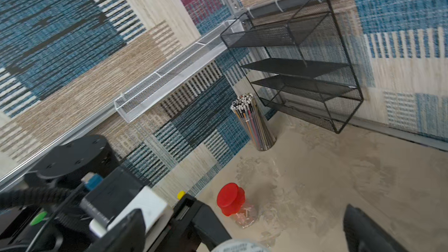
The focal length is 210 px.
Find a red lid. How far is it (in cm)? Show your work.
Pixel: (231, 195)
Edge pixels: (219, 191), (241, 207)
Size in pixels = sqrt((241 - 219)^2 + (207 - 191)^2) = 27 px
Real size ≈ 6.6 cm
Distance from the camera = focal length * real size / size in pixels = 210 * 6.6 / 27 = 51.3 cm
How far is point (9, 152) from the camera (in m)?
0.541
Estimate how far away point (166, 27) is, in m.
0.680
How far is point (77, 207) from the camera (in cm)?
14.3
